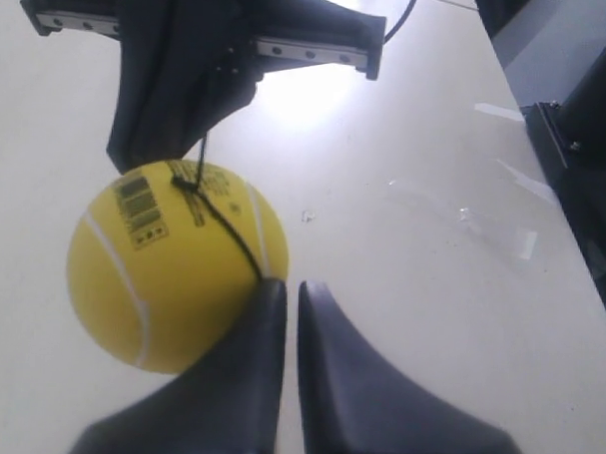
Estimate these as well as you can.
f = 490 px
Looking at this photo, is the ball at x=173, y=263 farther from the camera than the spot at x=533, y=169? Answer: no
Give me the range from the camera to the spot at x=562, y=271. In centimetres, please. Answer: 39.1 centimetres
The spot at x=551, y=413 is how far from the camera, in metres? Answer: 0.304 metres
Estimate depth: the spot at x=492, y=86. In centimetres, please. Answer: 58.1 centimetres
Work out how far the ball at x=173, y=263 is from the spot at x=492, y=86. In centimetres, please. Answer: 55.6 centimetres
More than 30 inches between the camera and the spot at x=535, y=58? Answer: yes
